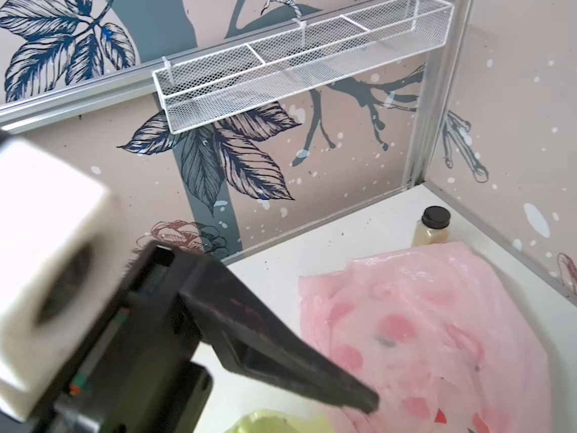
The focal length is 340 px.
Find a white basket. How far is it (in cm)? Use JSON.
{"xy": [220, 84], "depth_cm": 51.6}
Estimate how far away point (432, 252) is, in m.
0.57
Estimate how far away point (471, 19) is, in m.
0.61
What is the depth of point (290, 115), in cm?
64.5
